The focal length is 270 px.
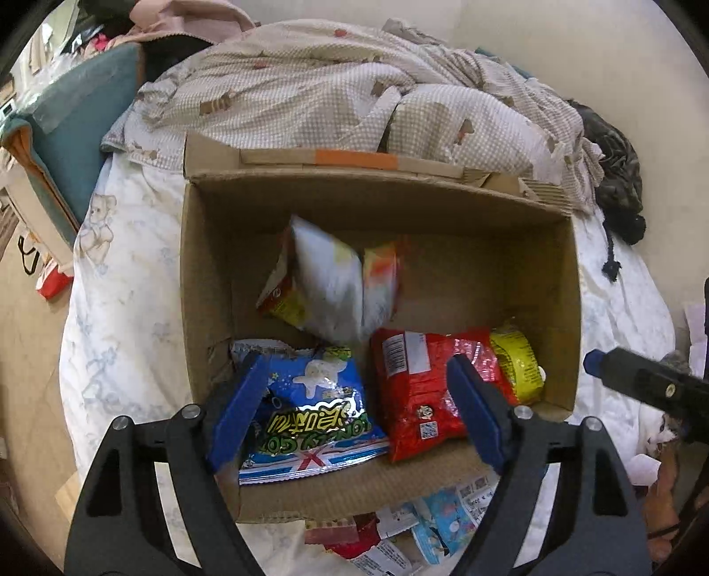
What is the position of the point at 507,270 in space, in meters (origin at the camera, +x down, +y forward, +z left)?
(-0.014, 0.262, -0.162)

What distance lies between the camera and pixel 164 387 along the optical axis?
0.19 meters

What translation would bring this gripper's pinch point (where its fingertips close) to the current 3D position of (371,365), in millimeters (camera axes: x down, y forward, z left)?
(31, 83, -13)

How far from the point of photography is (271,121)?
0.36 meters

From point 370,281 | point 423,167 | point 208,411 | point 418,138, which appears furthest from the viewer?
point 418,138

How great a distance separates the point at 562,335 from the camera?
0.19 m

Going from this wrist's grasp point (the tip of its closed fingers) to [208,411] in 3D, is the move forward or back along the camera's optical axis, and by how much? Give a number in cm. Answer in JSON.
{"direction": "back", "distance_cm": 6.2}

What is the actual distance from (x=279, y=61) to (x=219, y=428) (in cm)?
55.6

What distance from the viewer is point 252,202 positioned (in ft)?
0.45

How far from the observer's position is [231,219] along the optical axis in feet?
0.52

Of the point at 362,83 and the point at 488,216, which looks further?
the point at 362,83

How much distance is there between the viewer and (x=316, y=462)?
15.1cm

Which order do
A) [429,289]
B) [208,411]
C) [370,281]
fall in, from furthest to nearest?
[429,289]
[370,281]
[208,411]

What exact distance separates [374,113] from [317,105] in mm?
86

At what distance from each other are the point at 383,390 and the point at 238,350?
0.11 m

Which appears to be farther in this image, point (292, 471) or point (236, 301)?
point (236, 301)

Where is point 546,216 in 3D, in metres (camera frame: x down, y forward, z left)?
(-0.056, 0.181, -0.157)

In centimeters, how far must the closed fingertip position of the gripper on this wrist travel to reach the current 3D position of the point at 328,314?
3.2

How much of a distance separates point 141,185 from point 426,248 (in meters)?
0.40

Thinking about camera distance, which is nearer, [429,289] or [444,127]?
[429,289]

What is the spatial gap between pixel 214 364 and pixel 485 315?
0.25 meters

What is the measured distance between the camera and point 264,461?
0.14 m

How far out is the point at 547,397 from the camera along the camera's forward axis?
7.95 inches

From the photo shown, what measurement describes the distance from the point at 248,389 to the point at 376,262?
0.10m

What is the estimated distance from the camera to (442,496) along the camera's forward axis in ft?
0.49

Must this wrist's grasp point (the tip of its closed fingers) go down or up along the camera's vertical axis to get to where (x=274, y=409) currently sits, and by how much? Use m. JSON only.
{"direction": "down", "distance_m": 0.045}

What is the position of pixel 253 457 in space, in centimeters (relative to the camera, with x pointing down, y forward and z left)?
(10.9, 13.8, 6.5)
